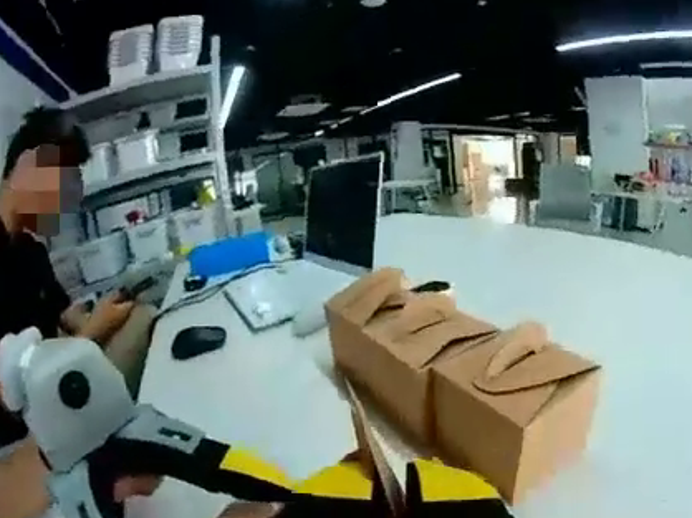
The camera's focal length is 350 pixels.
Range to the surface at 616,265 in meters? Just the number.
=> 0.619
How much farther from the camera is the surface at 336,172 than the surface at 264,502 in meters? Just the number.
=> 0.634
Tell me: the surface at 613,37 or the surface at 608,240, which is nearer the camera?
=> surface at 608,240
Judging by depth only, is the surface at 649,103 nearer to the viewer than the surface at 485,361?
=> no
